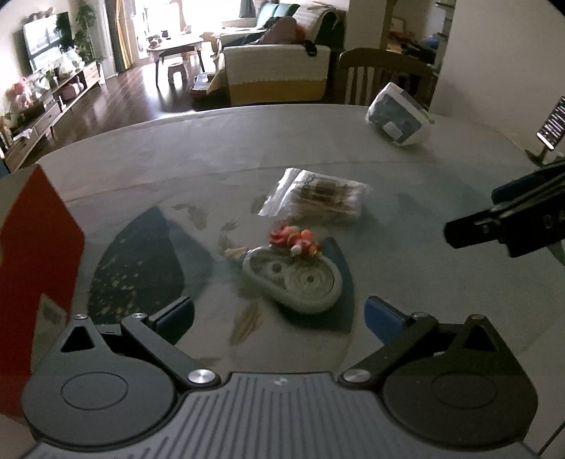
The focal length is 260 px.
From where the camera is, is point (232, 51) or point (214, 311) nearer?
point (214, 311)

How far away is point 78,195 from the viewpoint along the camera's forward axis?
11.16 inches

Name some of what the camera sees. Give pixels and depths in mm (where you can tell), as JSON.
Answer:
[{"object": "pale oval ceramic dish", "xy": [295, 279], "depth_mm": 204}, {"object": "sofa", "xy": [279, 67], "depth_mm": 1465}, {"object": "red box", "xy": [32, 254]}, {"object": "round glass-topped table", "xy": [318, 141]}, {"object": "wooden chair", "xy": [381, 76]}, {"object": "television", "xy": [44, 39]}]

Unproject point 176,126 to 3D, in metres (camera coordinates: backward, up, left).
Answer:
(-0.381, 0.176, 0.169)

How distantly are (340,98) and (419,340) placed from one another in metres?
0.99

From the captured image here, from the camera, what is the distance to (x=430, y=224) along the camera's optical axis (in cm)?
26.3

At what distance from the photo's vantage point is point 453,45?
2.144 feet

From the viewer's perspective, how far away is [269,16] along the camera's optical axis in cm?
243.2

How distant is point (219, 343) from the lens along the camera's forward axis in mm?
184

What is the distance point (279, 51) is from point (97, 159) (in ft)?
4.91

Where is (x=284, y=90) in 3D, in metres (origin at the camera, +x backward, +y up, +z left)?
(-1.608, 0.982, -0.030)

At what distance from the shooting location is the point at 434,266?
0.753 ft

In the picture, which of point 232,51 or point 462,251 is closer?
point 462,251

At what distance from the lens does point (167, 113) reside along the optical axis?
2026 mm

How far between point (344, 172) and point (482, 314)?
22.8 centimetres

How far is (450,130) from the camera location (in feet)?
1.40

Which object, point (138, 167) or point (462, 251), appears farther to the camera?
point (138, 167)

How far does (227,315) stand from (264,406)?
0.16 metres
